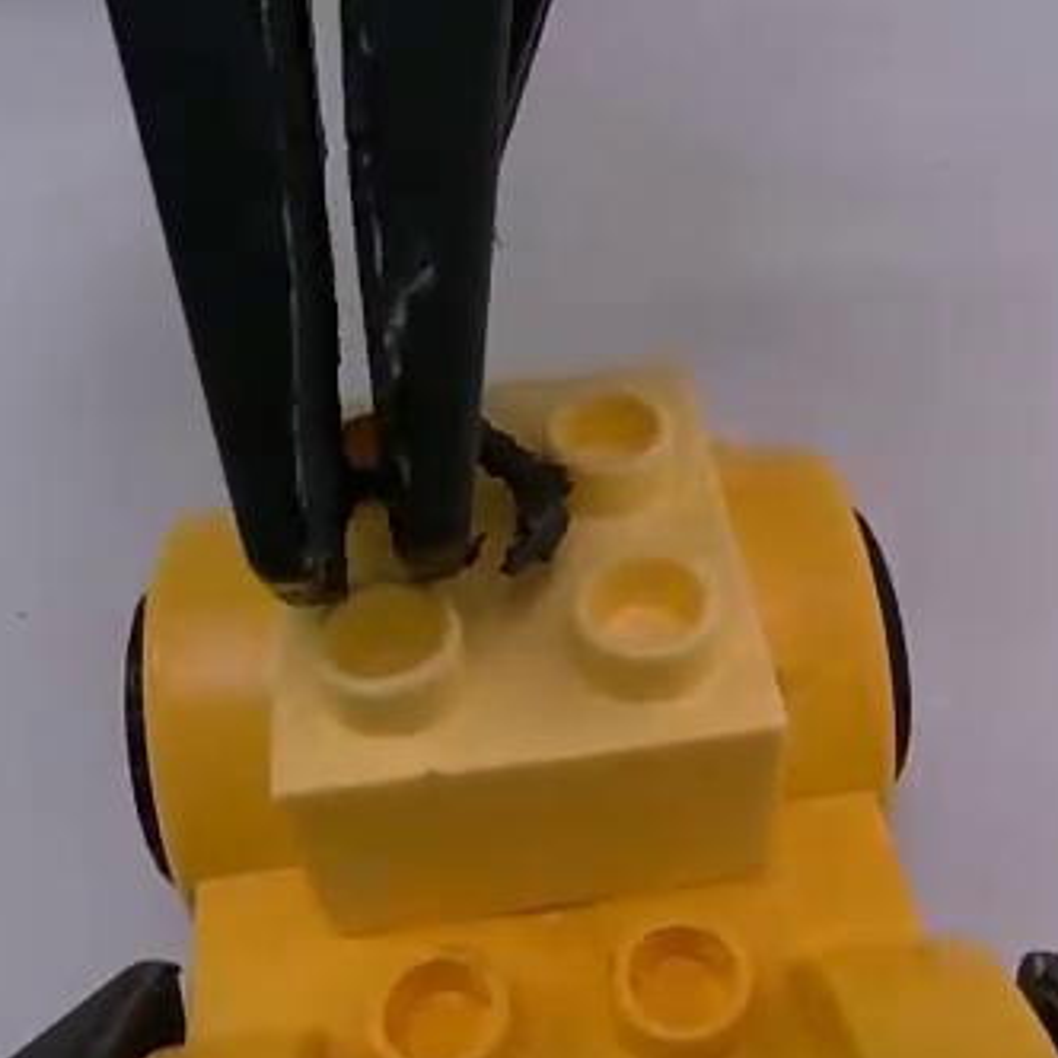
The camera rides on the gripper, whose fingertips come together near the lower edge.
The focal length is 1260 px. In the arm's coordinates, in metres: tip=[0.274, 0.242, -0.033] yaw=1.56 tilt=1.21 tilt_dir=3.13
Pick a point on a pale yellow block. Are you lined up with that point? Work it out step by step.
Pale yellow block: at (533, 849)
Going straight down, the gripper lands at: (605, 1030)
Offset right in the picture ≈ -0.004 m
Offset up in the picture ≈ 0.005 m
Picture right, in the arm's axes = (cos(yaw), sin(yaw)) = (cos(1.56), sin(1.56)) = (0.011, 1.000)
Picture up, in the arm's axes = (-sin(yaw), cos(yaw)) = (-1.000, 0.011)
Move = offset right × picture right + offset up × picture up = -0.004 × (0.011, 1.000) + 0.005 × (-1.000, 0.011) = (-0.005, -0.004) m
New position = tip + move = (0.274, 0.242) + (-0.005, -0.004) = (0.269, 0.238) m
Length of the move = √((-0.005)² + (-0.004)²) = 0.006 m
Lined up (within 0.02 m)? 0.006 < 0.02, so yes
